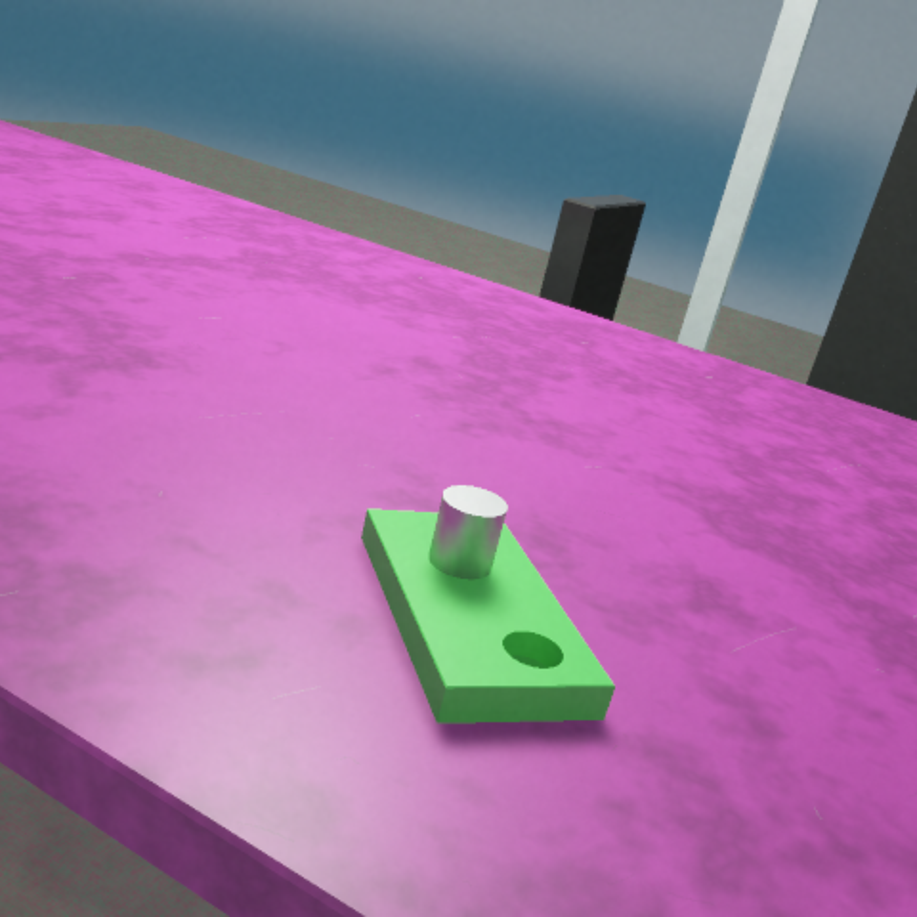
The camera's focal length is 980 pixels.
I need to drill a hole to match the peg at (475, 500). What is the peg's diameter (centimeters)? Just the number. 2.8
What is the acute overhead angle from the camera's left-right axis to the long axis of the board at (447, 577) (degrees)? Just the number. 73
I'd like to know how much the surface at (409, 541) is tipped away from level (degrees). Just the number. 0
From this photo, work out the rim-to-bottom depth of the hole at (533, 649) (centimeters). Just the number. 1.2
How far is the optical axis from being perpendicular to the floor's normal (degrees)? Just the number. 22
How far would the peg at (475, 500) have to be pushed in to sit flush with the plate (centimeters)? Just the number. 3.0
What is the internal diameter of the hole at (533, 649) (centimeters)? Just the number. 2.4
